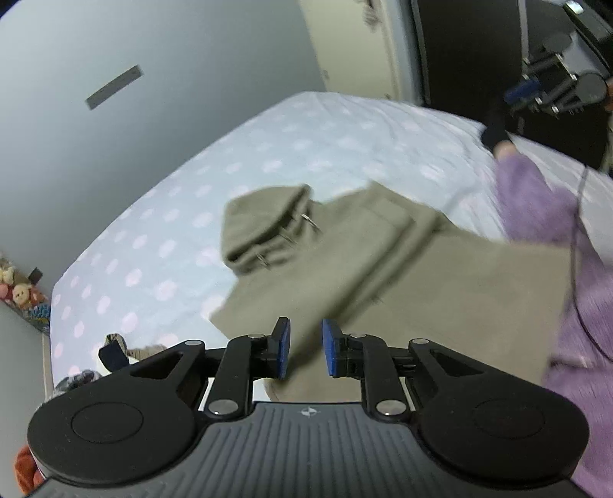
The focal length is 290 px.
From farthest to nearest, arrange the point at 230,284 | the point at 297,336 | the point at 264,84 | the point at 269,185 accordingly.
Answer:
the point at 264,84
the point at 269,185
the point at 230,284
the point at 297,336

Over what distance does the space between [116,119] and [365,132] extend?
1.62m

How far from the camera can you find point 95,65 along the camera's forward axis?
116.3 cm

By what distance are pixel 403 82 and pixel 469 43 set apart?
2.233 ft

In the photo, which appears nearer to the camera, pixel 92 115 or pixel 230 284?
pixel 230 284

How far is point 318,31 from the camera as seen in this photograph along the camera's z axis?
1997mm

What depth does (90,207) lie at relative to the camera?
1.61 m

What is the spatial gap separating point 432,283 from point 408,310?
0.233 feet

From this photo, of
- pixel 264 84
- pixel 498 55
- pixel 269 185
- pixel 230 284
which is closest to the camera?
pixel 230 284

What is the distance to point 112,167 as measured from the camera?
5.243 ft

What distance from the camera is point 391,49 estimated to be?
1707 millimetres

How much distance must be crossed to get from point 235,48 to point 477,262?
2.16 metres

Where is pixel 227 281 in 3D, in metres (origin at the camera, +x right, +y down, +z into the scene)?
(-0.190, 0.050, 0.716)

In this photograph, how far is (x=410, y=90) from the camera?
1900mm

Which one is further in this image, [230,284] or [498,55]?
[498,55]

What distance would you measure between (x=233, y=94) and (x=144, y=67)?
72.7 centimetres

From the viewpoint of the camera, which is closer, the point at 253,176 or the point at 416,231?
the point at 416,231

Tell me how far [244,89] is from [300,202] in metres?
1.71

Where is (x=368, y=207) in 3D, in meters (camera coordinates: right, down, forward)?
(0.154, -0.127, 0.660)

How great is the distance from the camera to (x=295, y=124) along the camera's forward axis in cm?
114.2

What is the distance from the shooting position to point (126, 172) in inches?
66.12

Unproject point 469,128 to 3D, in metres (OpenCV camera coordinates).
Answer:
(0.569, -0.454, 0.793)

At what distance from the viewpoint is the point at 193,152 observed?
1936 mm
